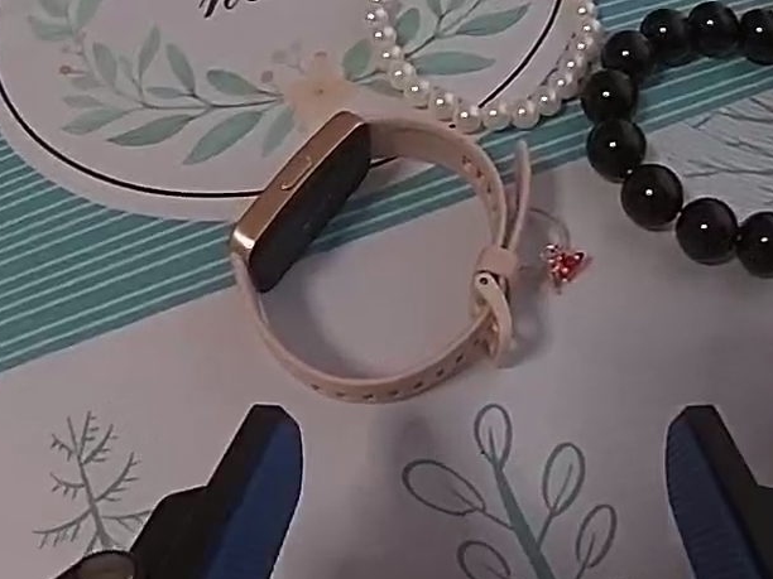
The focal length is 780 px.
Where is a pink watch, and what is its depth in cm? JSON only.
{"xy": [327, 169], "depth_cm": 16.9}
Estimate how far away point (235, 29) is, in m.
0.215
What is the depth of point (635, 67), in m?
0.204
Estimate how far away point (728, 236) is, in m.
0.179
